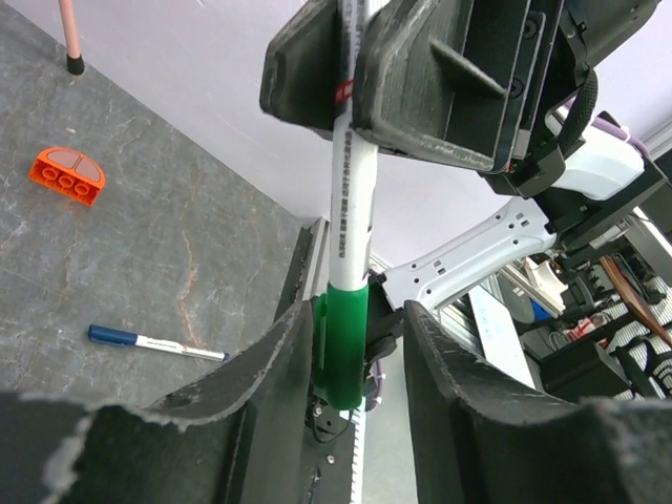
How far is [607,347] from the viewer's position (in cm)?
363.6

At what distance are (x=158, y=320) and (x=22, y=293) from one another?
120 millimetres

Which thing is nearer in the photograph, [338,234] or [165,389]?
[338,234]

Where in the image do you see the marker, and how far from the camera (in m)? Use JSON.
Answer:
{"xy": [352, 189], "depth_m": 0.102}

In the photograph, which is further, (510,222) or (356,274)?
(510,222)

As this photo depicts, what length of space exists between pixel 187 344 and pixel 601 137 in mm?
440

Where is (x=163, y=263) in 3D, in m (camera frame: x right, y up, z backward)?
(-0.198, -0.013, -0.537)

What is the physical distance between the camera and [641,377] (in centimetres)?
335.1

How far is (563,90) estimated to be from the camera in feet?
0.790

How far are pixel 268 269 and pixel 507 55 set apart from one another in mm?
547

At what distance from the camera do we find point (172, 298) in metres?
0.516

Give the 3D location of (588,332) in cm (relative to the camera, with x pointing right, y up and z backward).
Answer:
(211.7, -67.4, -366.8)

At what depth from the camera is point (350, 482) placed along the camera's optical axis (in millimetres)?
514

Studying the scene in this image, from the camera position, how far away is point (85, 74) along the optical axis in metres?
0.649

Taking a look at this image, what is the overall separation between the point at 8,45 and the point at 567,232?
0.704 metres

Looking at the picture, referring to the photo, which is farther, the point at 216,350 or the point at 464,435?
the point at 216,350

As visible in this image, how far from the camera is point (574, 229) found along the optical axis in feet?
1.518

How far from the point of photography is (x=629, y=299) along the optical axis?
9.578ft
